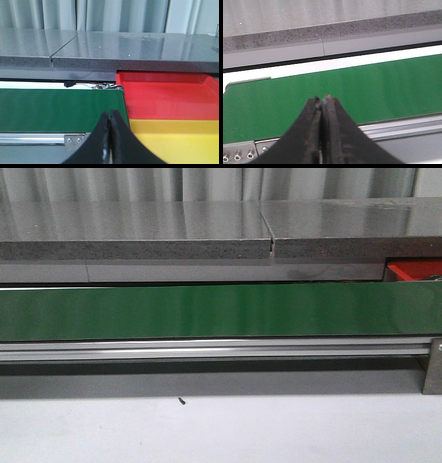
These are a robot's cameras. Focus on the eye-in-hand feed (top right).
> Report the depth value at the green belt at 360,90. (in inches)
13.9
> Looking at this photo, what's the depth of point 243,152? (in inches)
11.1
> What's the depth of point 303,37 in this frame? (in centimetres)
57.9
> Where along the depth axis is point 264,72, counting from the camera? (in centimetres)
59.2
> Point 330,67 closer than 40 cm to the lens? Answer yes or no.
no
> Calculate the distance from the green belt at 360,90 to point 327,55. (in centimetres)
28.8
